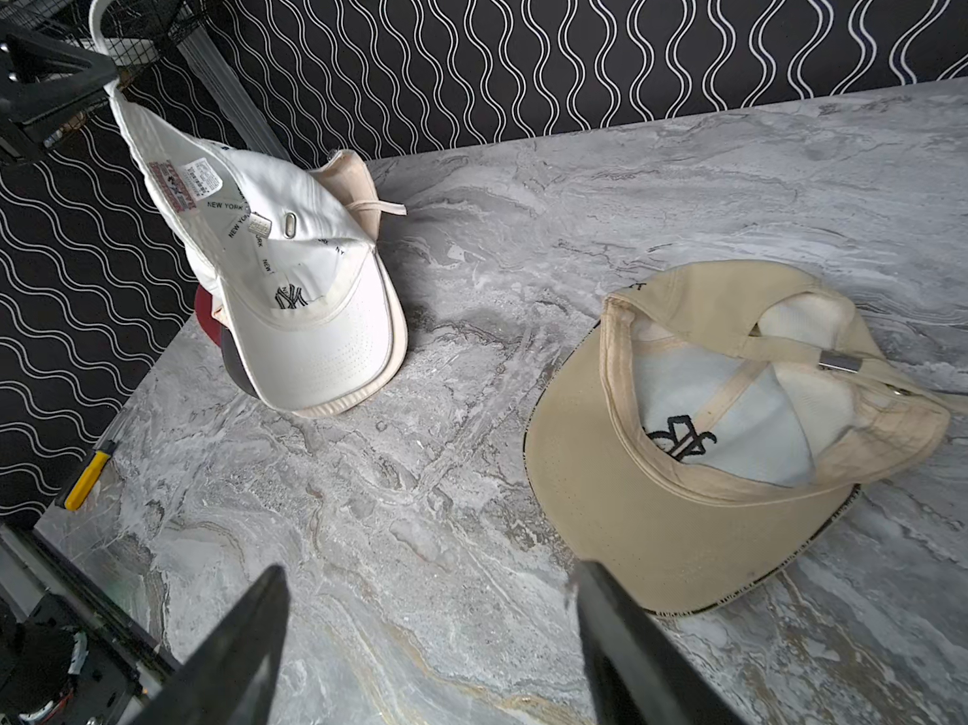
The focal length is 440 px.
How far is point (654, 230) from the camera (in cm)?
47.2
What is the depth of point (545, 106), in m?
0.638
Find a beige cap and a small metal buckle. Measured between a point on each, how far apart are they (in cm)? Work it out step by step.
Beige cap: at (719, 417), depth ≈ 34.4 cm
Small metal buckle: at (832, 359), depth ≈ 30.0 cm
Offset across the image ≈ 6.6 cm
Depth offset = 34.4 − 30.0 = 4.4 cm
Straight-line distance = √(offset across the image² + depth offset²) = √(6.6² + 4.4²) = 7.9 cm
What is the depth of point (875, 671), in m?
0.239
